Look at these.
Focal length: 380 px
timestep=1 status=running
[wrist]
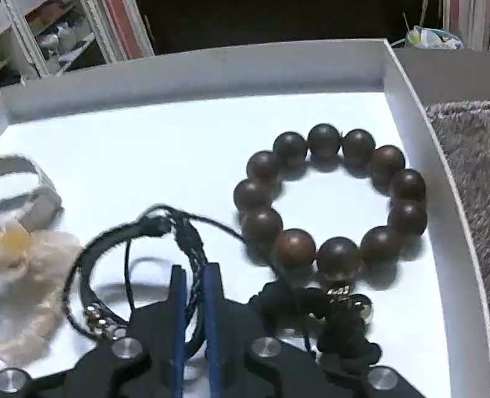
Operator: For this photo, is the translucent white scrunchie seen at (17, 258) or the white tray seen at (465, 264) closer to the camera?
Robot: The white tray
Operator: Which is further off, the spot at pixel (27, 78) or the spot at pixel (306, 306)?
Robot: The spot at pixel (27, 78)
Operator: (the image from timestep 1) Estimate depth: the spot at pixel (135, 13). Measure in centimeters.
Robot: 153.6cm
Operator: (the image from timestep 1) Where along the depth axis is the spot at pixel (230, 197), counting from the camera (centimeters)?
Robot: 19.8cm
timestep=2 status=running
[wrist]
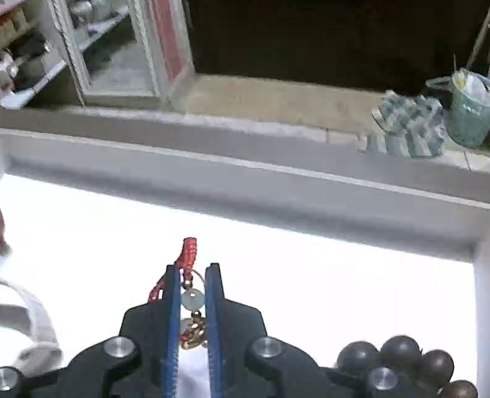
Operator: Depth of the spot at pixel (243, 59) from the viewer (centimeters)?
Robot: 170.1cm
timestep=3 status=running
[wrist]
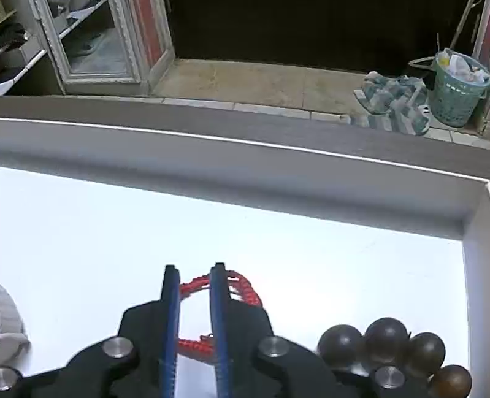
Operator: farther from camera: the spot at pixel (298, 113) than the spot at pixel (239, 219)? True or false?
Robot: True
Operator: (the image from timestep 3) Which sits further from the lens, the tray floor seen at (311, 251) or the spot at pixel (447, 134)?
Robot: The spot at pixel (447, 134)
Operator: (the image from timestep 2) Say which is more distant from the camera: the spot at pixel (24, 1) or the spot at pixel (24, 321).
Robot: The spot at pixel (24, 1)
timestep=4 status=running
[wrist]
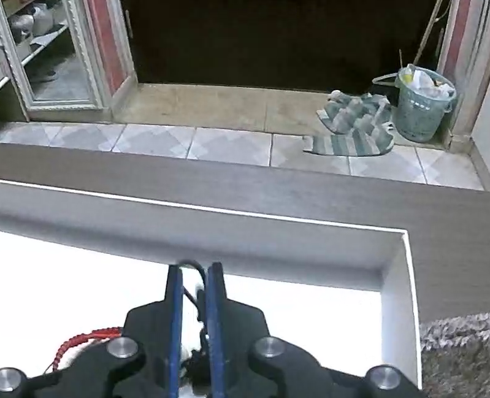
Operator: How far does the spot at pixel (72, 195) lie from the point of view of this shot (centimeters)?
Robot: 17.9cm
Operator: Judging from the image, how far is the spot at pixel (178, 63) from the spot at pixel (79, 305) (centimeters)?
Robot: 166.0cm
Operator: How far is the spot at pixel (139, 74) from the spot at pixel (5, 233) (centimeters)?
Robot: 169.6cm
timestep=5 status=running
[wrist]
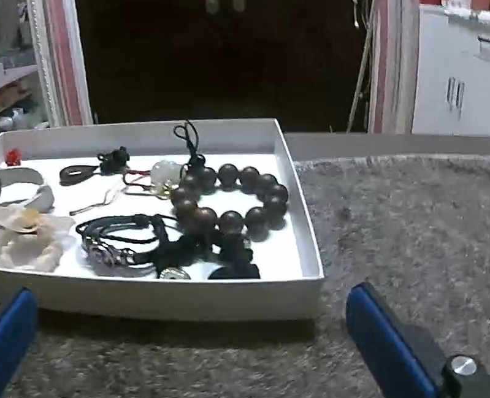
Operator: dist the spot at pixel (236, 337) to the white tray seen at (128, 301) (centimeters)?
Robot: 6.2cm
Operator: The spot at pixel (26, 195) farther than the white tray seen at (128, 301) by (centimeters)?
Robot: 12.4cm
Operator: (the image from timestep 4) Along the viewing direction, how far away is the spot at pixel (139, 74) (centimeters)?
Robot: 172.6cm
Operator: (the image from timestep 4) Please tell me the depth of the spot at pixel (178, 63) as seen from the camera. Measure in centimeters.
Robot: 166.5cm
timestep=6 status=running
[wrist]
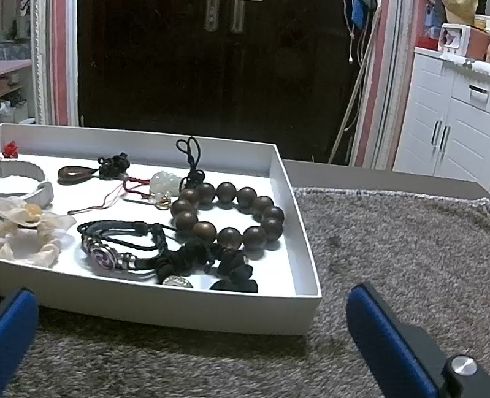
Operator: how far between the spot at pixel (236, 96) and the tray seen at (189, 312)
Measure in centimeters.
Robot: 167.6cm
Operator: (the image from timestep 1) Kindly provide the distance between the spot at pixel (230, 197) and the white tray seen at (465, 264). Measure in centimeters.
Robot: 12.1cm
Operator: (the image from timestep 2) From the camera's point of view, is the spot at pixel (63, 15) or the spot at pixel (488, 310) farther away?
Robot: The spot at pixel (63, 15)
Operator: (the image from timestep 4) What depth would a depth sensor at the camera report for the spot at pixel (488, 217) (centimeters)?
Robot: 22.2cm
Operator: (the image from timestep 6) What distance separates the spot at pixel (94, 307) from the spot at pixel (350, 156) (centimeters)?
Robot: 186.9cm
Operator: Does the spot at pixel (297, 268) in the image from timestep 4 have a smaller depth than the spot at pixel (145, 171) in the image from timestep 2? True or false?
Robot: True
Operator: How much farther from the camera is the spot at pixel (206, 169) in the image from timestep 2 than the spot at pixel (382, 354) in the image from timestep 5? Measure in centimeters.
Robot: 11.8cm
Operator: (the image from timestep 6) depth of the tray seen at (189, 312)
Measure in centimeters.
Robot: 20.1cm
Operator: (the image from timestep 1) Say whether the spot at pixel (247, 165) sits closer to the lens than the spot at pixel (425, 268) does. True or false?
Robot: False
